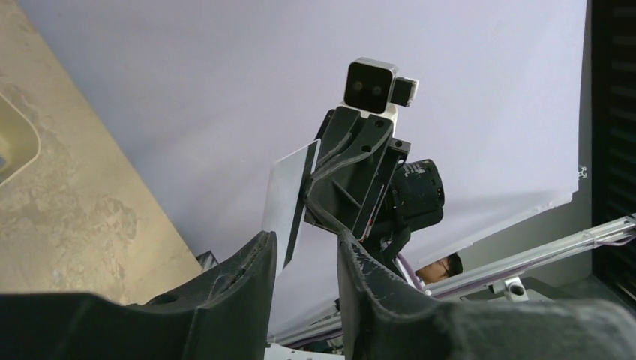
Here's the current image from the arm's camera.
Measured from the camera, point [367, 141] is 9.8 inches away.
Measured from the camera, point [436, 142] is 28.1 inches away.
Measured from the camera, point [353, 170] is 10.0 inches away.
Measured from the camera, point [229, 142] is 23.8 inches away.
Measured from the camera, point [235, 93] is 22.4 inches away.
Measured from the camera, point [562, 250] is 28.3 inches away.
